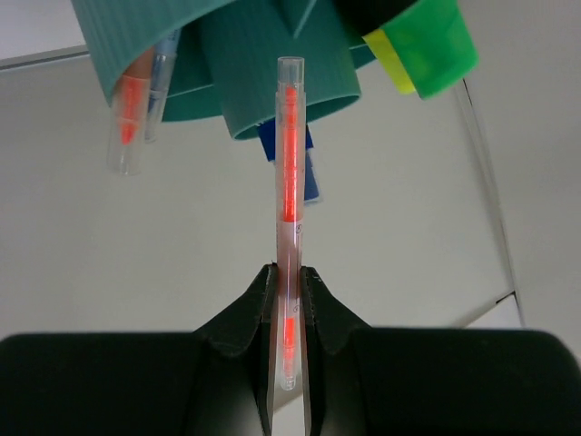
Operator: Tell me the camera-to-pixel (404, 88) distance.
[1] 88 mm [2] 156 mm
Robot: [2]
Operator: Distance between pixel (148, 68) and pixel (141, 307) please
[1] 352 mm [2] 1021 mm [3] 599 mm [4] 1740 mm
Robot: [1]
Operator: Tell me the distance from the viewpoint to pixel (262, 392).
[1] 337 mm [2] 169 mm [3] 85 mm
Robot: [3]
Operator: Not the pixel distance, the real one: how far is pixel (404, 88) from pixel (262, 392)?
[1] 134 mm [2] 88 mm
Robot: [1]
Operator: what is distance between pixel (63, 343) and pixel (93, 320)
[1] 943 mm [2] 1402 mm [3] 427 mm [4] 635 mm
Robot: [3]
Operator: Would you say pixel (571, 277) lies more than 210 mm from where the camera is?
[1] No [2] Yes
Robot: [2]
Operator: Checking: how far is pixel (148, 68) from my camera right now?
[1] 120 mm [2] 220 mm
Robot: [1]
